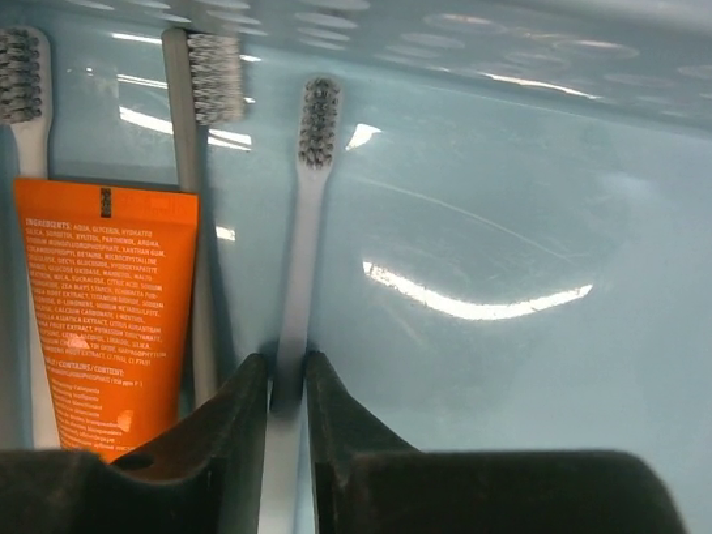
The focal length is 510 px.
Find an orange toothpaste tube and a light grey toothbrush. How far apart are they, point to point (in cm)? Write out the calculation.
Orange toothpaste tube: pixel (103, 321), depth ≈ 12.8 cm
Light grey toothbrush: pixel (303, 217), depth ≈ 13.1 cm
Gap across the image ≈ 5.7 cm
Depth gap = 13.1 − 12.8 = 0.3 cm
Distance = √(gap across the image² + depth gap²) = √(5.7² + 0.3²) = 5.7 cm
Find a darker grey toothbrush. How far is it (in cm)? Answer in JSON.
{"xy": [187, 154], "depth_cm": 12.2}
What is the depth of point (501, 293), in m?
0.14
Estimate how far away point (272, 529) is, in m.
0.17
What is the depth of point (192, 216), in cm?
12.2
